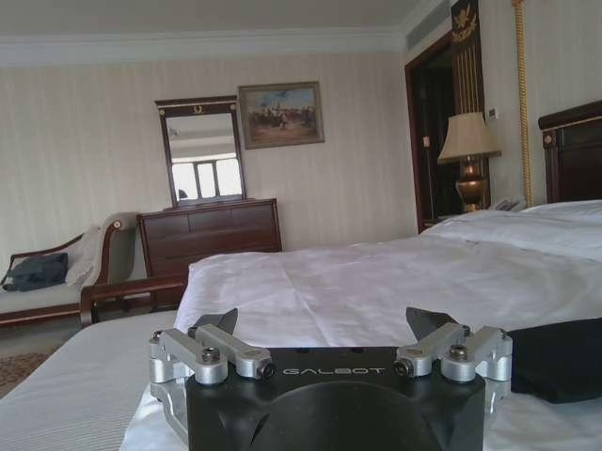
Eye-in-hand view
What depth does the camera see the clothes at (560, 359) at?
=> 0.52 metres
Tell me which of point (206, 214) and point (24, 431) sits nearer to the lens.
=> point (24, 431)
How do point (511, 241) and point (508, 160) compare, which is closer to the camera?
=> point (511, 241)
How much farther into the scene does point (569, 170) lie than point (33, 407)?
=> 1.23 metres
